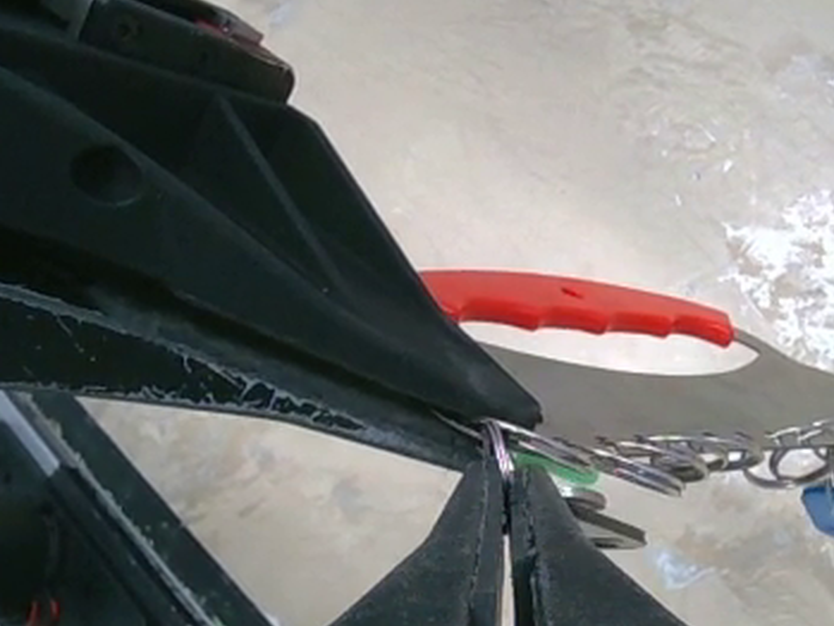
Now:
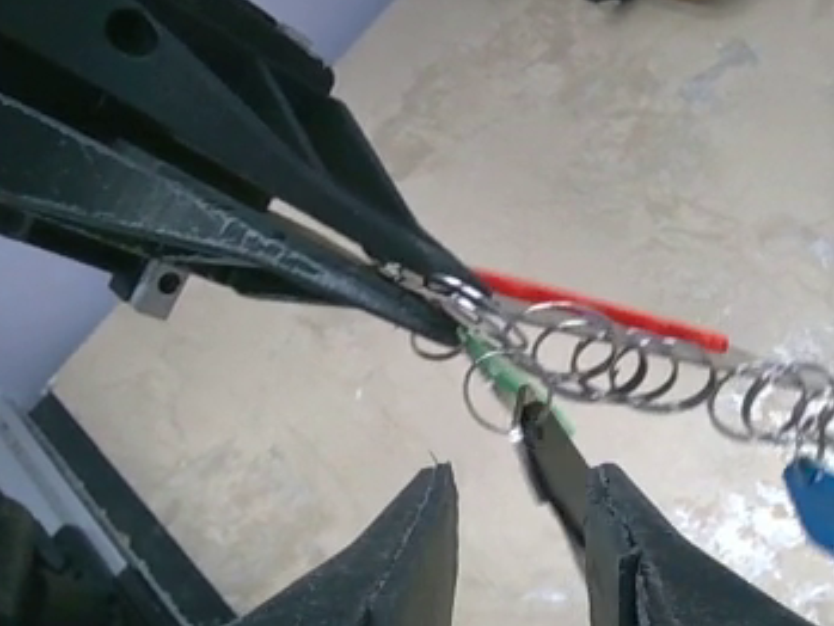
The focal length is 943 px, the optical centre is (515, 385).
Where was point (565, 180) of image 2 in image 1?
out of view
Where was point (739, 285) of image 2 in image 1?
[743, 132]
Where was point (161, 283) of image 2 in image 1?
moved
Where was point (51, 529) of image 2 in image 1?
out of view
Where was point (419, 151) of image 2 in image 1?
out of view
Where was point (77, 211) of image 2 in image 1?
moved
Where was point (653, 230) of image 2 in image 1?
[637, 56]
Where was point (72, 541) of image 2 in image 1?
out of view
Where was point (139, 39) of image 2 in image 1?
moved
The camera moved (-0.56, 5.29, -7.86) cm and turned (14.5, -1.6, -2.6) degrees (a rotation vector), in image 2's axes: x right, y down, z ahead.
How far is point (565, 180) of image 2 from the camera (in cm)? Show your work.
Same point in image 1: out of view, so can't triangulate
Depth ≈ 60.0 cm
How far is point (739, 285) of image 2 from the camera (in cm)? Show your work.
Same point in image 1: (743, 132)
Lens distortion: small
Without the rotation = (743, 132) rotated by (-14.5, 1.6, 2.6) degrees = (769, 386)
Shift in y = 386 − 285 = 101 px
Pixels from centre = 386 − 385 = 1 px
Depth = (focal length × move down − pixels from centre × move ahead) / shift = (943 × 5.29 − 1 × (-7.86)) / 101 = (4988.47 − (-7.86)) / 101 = 4996.33 / 101 = 49.5 cm
